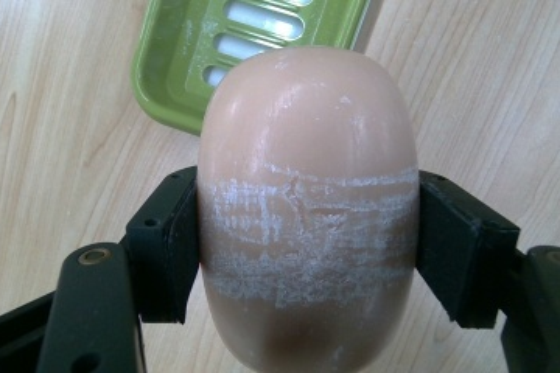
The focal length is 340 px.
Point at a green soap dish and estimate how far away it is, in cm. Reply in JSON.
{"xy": [201, 34], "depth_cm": 17.2}
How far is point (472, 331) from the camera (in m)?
0.183
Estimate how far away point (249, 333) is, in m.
0.075
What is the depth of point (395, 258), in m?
0.074
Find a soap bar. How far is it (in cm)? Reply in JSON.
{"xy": [308, 165], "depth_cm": 6.5}
